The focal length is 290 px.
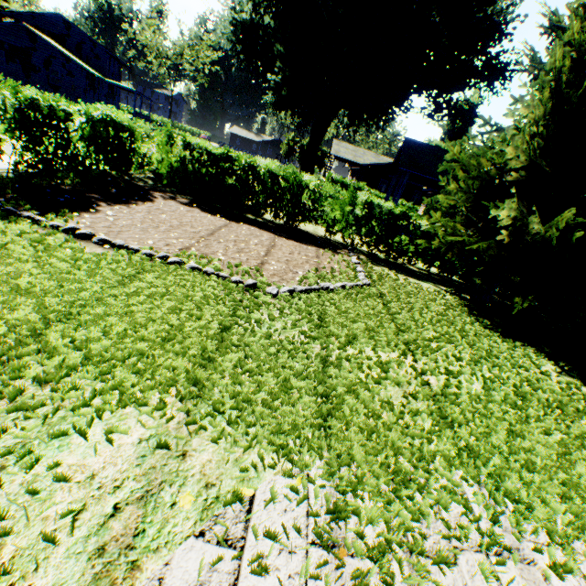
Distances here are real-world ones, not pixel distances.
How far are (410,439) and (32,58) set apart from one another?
5090 centimetres

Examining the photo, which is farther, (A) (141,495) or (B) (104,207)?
(B) (104,207)

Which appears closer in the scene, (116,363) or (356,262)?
(116,363)

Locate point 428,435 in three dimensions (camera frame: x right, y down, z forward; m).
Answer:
(1.35, 1.42, 2.93)

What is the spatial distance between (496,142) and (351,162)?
4008cm

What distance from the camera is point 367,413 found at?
3006 mm

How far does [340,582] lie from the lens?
1.70 m

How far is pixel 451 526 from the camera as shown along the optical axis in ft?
7.10

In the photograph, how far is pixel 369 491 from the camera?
2215 mm

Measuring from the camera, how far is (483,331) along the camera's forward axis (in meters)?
6.36

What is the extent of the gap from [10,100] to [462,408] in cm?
903

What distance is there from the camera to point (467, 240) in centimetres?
684

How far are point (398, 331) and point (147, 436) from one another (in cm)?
397

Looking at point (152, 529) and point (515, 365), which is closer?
point (152, 529)

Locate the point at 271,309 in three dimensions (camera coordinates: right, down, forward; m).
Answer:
(-0.32, 0.24, 4.38)

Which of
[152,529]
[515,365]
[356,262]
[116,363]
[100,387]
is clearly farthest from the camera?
[356,262]

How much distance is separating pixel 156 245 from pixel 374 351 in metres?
4.20

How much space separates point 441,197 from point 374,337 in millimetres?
6618

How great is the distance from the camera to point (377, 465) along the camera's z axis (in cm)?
244

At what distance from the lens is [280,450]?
7.77 feet

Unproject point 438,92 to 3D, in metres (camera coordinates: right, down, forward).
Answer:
(14.19, -19.57, 28.66)

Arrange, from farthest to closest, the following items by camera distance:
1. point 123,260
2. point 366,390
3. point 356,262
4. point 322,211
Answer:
1. point 322,211
2. point 356,262
3. point 123,260
4. point 366,390

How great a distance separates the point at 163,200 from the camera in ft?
27.8
